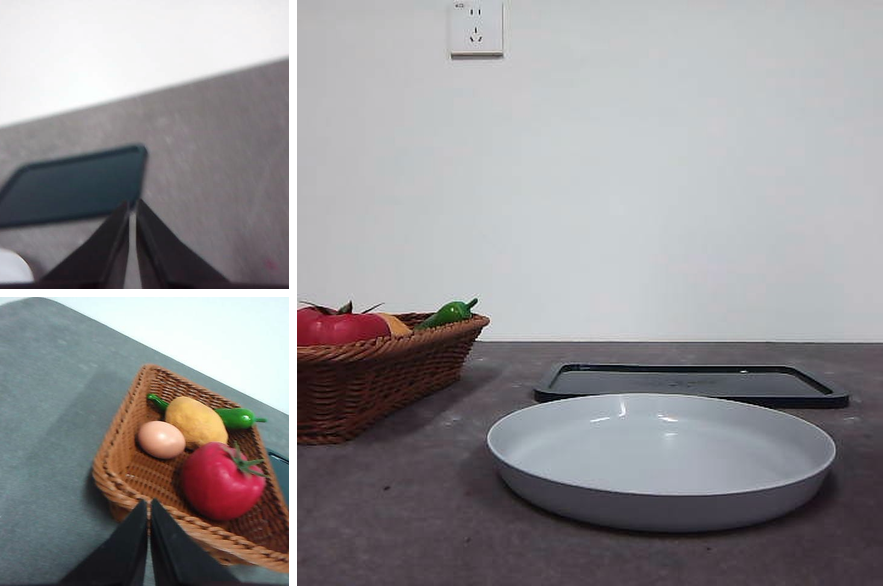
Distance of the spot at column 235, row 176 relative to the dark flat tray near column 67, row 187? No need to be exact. Best guess: 254 millimeters.
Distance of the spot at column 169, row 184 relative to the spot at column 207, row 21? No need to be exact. Best guess: 439 millimeters.
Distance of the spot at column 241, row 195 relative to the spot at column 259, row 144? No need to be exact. Best guess: 110 millimeters.
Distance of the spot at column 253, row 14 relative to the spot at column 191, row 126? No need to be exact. Best guess: 324 millimeters.
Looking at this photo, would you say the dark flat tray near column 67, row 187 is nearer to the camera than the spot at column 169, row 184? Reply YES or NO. NO
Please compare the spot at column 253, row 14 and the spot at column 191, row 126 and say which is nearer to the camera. Looks like the spot at column 191, row 126.
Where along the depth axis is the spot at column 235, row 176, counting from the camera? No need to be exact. About 355 millimeters.
